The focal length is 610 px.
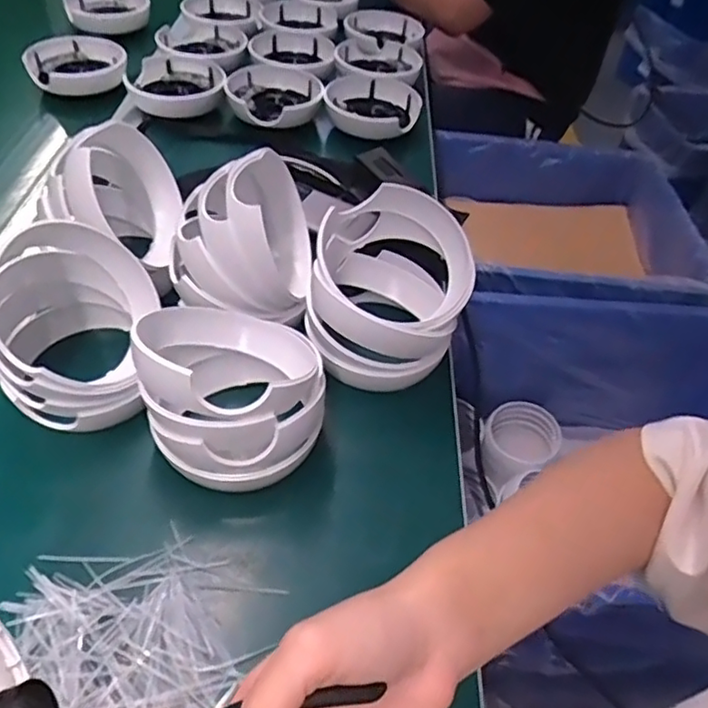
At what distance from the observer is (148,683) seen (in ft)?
1.064

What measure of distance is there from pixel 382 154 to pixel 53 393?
13.97 inches

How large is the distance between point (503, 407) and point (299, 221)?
55.6 centimetres

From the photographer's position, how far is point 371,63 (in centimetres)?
87.2

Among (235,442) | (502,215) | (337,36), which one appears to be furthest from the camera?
(502,215)

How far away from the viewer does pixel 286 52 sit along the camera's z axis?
866mm

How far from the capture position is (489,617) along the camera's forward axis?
256 mm

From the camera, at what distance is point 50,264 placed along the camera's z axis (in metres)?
0.442

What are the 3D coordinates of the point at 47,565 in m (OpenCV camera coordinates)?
(-0.185, 0.127, 0.368)

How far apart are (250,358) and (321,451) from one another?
0.283ft

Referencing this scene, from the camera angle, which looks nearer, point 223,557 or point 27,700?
point 27,700

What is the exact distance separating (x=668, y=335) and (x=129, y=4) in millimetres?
943

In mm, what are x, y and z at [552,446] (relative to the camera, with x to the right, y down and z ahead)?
(299, 139, 920)

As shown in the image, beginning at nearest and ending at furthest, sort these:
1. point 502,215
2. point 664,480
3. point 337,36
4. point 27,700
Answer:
point 27,700 < point 664,480 < point 337,36 < point 502,215

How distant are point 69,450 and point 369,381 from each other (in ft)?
0.723

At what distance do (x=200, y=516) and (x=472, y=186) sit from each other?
0.997 meters

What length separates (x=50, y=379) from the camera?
387 mm

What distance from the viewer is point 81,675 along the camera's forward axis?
0.325 m

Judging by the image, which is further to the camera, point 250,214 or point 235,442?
point 250,214

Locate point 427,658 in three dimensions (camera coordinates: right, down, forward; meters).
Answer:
(0.028, 0.116, 0.234)

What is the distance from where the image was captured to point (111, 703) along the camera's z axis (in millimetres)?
316

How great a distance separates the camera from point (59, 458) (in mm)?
425

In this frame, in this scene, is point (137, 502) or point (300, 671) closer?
point (300, 671)
